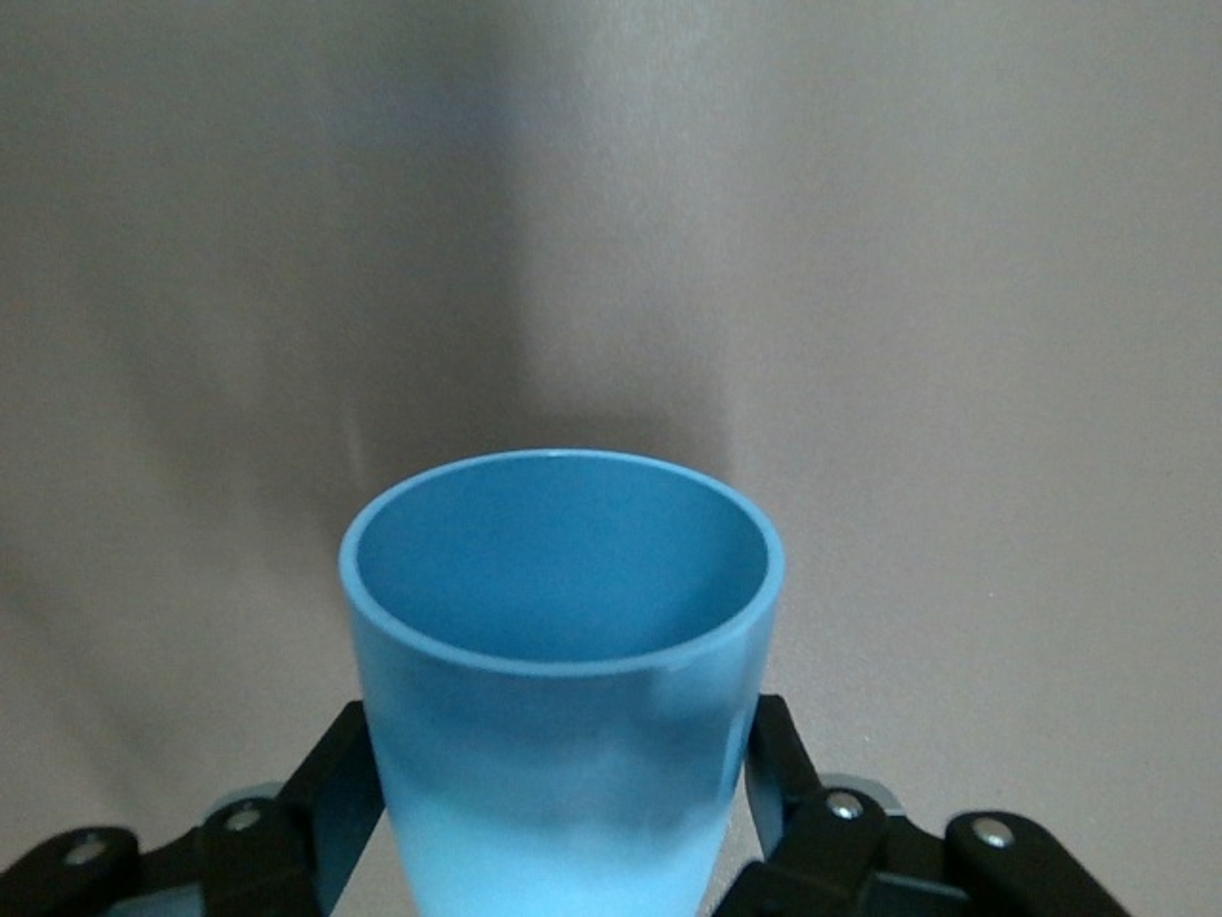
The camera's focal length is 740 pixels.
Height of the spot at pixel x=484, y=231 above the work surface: 0.0 cm.
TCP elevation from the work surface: 3.0 cm.
